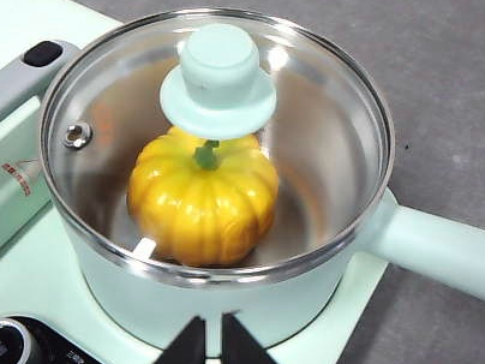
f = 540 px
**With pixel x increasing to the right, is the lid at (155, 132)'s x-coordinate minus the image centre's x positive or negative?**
negative

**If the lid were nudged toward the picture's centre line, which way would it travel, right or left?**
right

